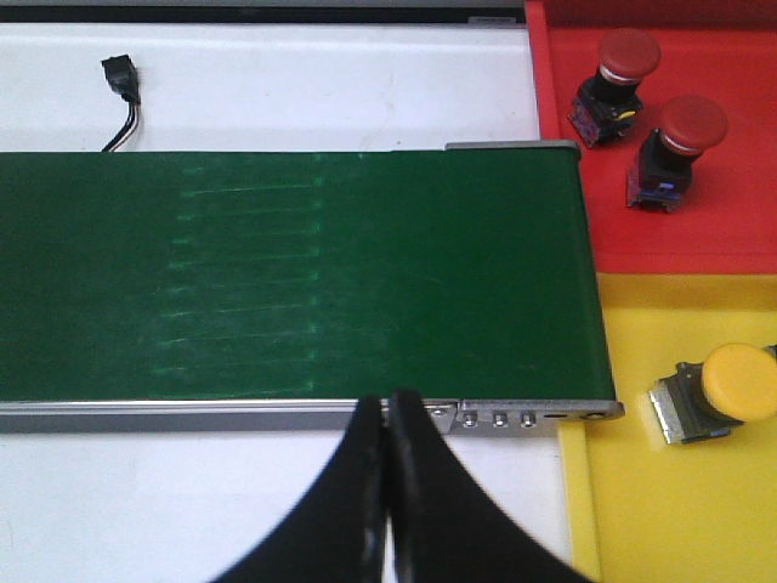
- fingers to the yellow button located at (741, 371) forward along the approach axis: 15.6 centimeters
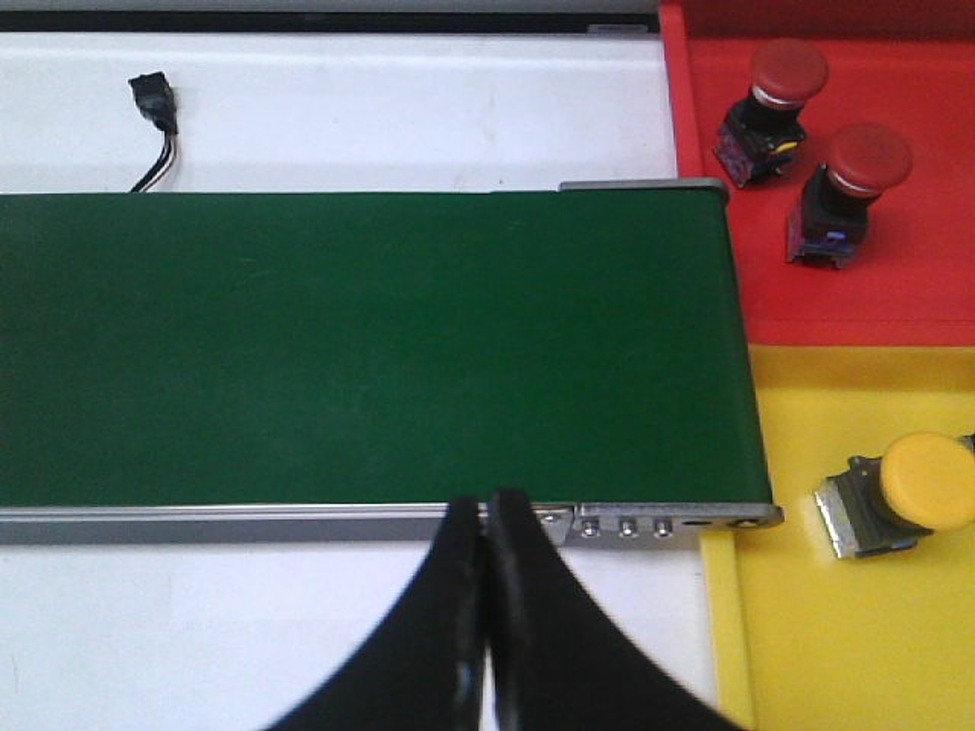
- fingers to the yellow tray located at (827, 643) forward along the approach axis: 16.7 centimeters
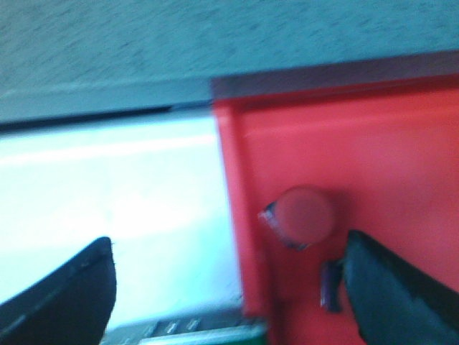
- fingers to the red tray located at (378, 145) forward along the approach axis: 19.0 centimeters
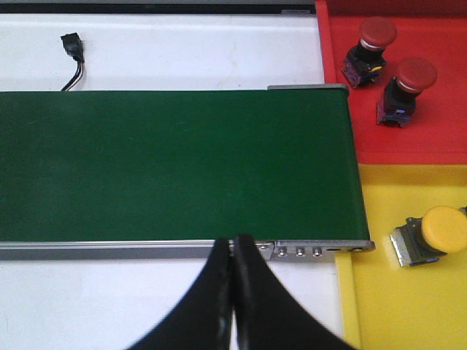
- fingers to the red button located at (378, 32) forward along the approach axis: 29.9 centimeters
